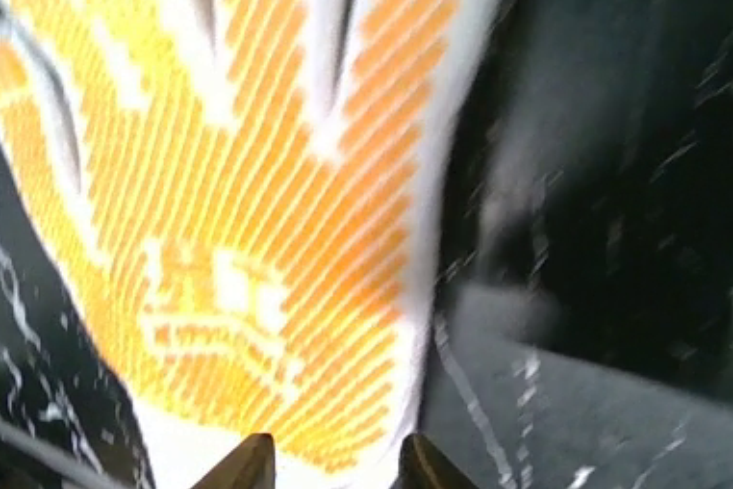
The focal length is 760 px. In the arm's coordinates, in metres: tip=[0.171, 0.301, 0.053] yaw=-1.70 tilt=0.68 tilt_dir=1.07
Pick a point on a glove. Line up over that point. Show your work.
Glove: pixel (226, 93)
Spot straight below the gripper: (417, 377)
Gap right in the image ≈ -0.046 m
Gap up in the image ≈ 0.057 m
Image right, in the arm's axes = (cos(yaw), sin(yaw)) = (cos(-1.70), sin(-1.70)) = (-0.129, -0.992)
Image up, in the arm's axes = (-sin(yaw), cos(yaw)) = (0.992, -0.129)
Move = gap right × image right + gap up × image up = -0.046 × (-0.129, -0.992) + 0.057 × (0.992, -0.129) = (0.062, 0.038) m
Target = tip + move = (0.171, 0.301) + (0.062, 0.038) = (0.233, 0.339) m
Length of the move = √(0.062² + 0.038²) = 0.073 m
Already lined up (within 0.02 m)? 0.073 ≥ 0.02, so no
